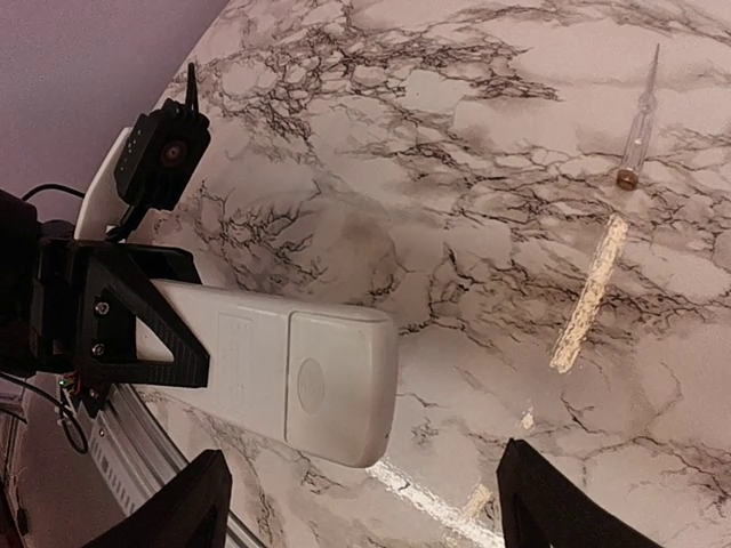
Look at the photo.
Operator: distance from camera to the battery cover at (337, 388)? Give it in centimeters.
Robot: 12.0
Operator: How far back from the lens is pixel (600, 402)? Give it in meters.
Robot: 0.175
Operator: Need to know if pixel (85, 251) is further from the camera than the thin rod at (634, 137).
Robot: No.
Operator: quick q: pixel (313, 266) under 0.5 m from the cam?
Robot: Yes.
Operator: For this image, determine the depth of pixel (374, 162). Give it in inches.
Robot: 11.3
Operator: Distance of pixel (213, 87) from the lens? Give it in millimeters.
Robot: 443
